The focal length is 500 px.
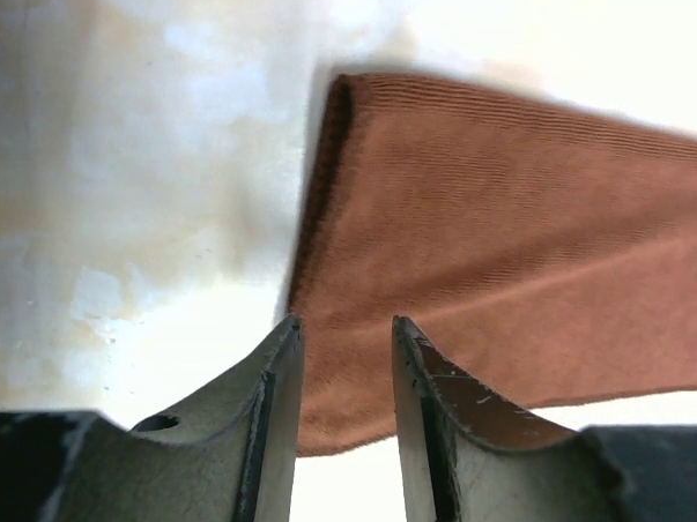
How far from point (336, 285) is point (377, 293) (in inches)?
0.72

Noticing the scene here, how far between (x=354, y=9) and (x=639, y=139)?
14.5cm

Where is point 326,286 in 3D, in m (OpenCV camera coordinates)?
(-0.008, 0.009, 0.180)

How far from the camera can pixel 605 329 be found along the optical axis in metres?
0.26

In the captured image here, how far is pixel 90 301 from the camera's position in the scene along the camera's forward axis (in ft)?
0.49

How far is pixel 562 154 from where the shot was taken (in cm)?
20.3

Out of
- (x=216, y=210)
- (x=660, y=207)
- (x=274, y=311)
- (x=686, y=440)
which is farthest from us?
(x=660, y=207)

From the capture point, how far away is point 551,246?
8.62 inches

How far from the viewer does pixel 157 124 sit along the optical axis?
0.14 metres

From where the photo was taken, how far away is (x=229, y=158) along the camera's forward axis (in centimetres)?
15.0

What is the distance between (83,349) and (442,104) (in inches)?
5.55

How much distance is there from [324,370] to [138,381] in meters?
0.07

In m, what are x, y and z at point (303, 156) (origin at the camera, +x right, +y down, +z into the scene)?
(-0.014, -0.033, 0.159)

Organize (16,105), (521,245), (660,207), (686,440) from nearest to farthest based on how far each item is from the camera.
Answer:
(686,440) < (16,105) < (521,245) < (660,207)

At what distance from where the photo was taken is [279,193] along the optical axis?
16.0cm

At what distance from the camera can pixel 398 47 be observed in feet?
0.52

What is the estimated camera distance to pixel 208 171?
0.488 ft

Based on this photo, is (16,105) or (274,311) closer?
(16,105)

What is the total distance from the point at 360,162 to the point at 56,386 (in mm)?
120

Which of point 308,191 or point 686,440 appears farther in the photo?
point 308,191

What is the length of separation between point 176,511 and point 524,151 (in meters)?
0.18

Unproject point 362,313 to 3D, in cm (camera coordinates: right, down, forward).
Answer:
(0.5, 2.0, 19.2)

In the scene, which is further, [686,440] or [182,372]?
[182,372]
